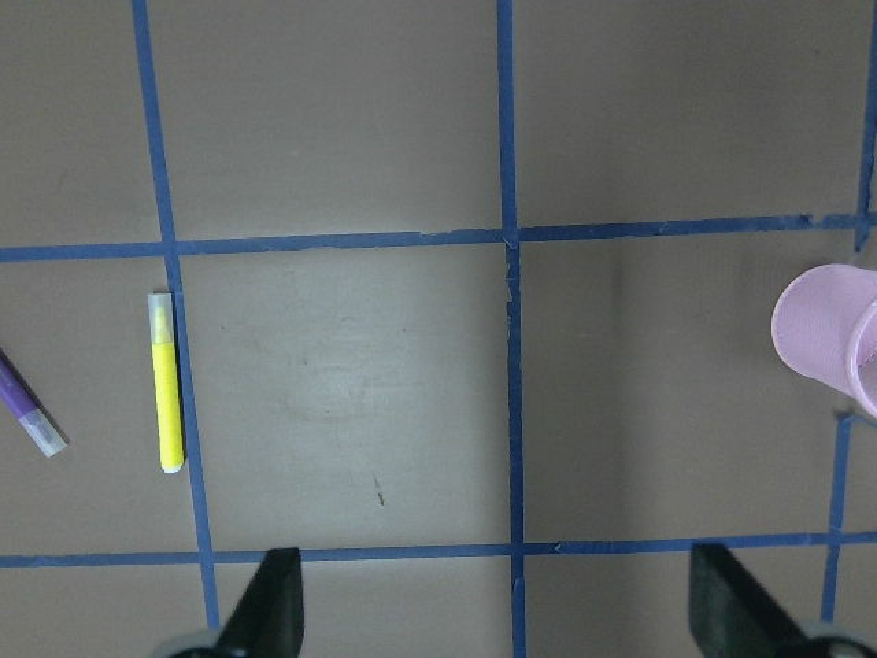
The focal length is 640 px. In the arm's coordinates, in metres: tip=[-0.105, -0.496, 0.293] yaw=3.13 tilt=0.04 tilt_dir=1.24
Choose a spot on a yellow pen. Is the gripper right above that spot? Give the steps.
Yellow pen: at (166, 385)
Where the gripper would land: (467, 348)
Offset right in the picture: about -0.217 m
Offset up in the picture: about -0.022 m
Picture right, in the arm's axes = (cos(yaw), sin(yaw)) = (cos(3.13), sin(3.13)) = (-1.000, 0.012)
Picture up, in the arm's axes = (-sin(yaw), cos(yaw)) = (-0.012, -1.000)
Move = offset right * picture right + offset up * picture up = -0.217 * (-1.000, 0.012) + (-0.022) * (-0.012, -1.000) = (0.217, 0.019) m
Goal = tip + move = (-0.105, -0.496) + (0.217, 0.019) = (0.112, -0.477) m
Distance to move = sqrt(0.217^2 + 0.019^2) = 0.218 m
Lined up (within 0.02 m)? 0.218 >= 0.02, so no
